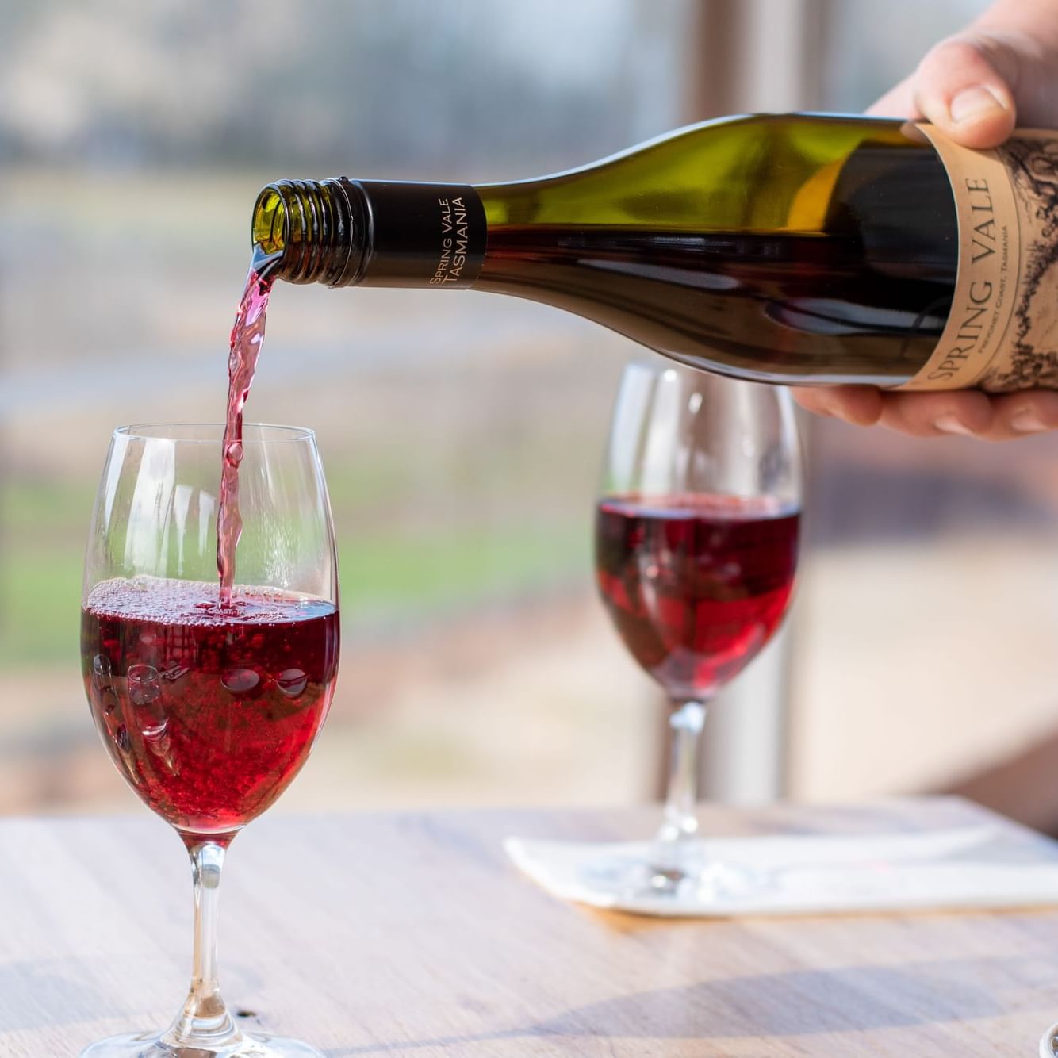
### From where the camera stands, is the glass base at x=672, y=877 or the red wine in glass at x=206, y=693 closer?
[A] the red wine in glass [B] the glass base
[A] the red wine in glass

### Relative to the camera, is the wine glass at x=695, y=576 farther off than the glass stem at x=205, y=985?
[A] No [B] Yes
[B] Yes

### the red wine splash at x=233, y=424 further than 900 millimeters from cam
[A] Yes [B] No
[B] No

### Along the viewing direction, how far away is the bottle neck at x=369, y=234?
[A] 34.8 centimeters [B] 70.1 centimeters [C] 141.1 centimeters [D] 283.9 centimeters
[B] 70.1 centimeters

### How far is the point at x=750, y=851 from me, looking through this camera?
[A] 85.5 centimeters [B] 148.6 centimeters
[A] 85.5 centimeters

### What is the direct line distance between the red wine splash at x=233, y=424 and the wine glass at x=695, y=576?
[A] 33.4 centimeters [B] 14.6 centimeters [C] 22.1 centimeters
[C] 22.1 centimeters

